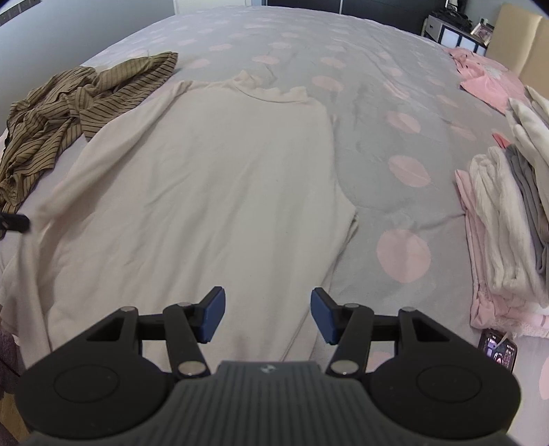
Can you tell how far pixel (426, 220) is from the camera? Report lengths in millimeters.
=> Depth: 299 mm.
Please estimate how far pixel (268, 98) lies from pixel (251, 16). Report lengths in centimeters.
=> Approximately 88.6 cm.
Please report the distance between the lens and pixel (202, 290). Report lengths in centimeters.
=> Its depth is about 24.2 cm.
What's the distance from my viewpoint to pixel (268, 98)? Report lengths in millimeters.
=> Somewhere near 443 mm.
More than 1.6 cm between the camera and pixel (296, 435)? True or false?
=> True.
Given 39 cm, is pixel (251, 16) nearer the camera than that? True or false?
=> False.
